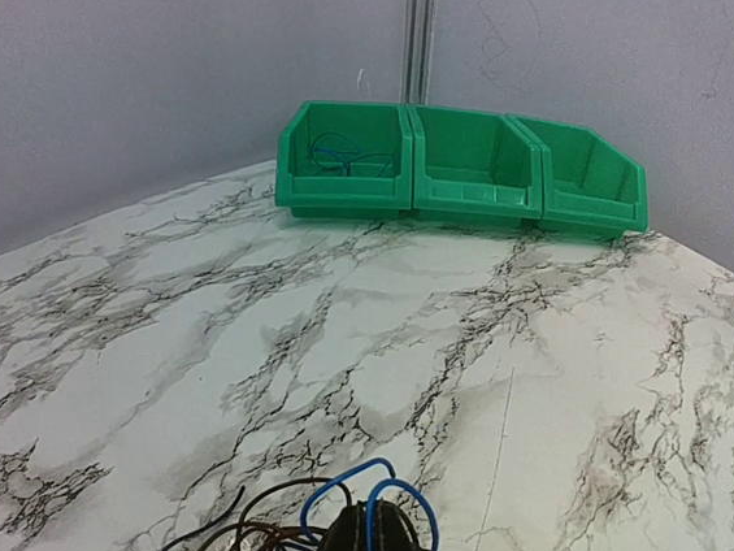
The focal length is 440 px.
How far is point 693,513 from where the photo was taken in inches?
6.55

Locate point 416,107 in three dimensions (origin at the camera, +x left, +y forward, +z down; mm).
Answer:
(-58, 487, -197)

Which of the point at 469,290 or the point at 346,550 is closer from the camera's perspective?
the point at 346,550

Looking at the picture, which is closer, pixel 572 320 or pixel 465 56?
pixel 572 320

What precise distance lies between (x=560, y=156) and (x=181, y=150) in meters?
0.47

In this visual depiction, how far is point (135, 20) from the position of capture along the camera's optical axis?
1.229 feet

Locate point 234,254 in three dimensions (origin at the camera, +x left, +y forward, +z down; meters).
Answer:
(0.111, 0.358, -0.019)

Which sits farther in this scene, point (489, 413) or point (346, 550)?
point (489, 413)

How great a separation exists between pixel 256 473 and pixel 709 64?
0.59 meters

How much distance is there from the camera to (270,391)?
239 mm

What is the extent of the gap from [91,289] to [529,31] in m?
0.61

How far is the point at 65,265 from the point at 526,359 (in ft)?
1.28

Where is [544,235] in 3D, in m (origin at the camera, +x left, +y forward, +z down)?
(-0.174, 0.406, -0.040)

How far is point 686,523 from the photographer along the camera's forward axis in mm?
163

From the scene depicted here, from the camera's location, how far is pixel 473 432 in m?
0.22

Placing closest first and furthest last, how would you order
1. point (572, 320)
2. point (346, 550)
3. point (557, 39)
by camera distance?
point (346, 550), point (572, 320), point (557, 39)

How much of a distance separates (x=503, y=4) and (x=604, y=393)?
1.800 feet

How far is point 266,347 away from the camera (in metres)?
0.27

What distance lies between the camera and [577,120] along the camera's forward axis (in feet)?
1.71

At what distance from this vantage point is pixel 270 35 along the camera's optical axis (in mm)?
496

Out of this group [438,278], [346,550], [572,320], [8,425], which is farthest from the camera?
[438,278]

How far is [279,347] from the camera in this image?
27.0cm

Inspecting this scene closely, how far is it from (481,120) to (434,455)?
0.41 m
